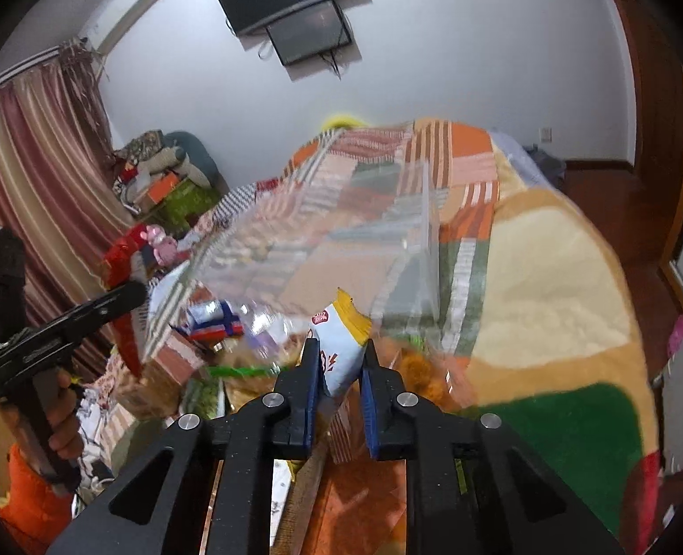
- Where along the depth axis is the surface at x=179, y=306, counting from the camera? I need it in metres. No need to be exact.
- approximately 0.39 metres
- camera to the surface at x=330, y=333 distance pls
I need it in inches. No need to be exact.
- approximately 4 inches
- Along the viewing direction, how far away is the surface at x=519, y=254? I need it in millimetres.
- approximately 209 millimetres
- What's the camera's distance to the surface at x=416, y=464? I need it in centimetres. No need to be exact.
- approximately 5 centimetres
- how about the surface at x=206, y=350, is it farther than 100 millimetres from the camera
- yep
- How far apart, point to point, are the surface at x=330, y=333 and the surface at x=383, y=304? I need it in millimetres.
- approximately 131 millimetres
